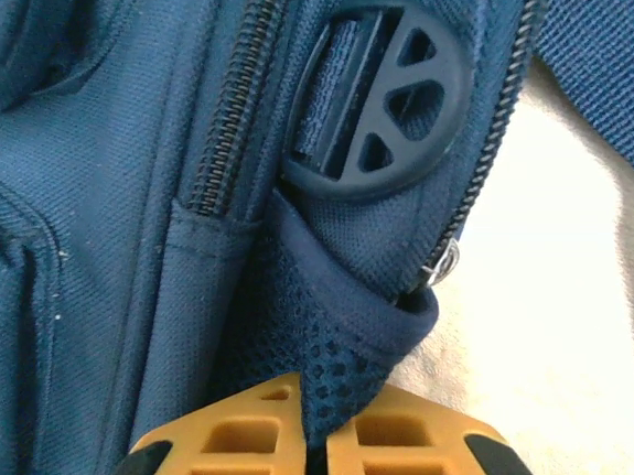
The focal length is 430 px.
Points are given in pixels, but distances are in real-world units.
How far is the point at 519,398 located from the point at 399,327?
0.047 metres

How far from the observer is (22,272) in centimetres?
8.4

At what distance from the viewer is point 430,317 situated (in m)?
0.064

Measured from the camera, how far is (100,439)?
0.271ft

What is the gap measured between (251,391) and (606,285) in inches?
2.74

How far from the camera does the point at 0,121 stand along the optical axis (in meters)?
0.085

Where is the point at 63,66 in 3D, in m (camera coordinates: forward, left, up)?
(0.081, 0.049, 0.033)

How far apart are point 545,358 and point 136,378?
0.079 m

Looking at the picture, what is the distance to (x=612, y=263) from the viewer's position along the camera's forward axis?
0.264ft

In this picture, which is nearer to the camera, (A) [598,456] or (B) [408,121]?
(B) [408,121]

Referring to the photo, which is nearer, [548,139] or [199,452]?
[199,452]

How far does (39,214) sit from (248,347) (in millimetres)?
49

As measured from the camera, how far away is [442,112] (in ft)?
0.189

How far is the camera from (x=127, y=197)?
72 mm

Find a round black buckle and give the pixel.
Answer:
[376, 112]

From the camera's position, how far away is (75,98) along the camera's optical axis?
0.082 m

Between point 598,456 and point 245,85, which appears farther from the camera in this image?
point 598,456

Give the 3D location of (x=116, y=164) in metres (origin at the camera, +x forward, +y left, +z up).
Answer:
(0.073, 0.034, 0.012)
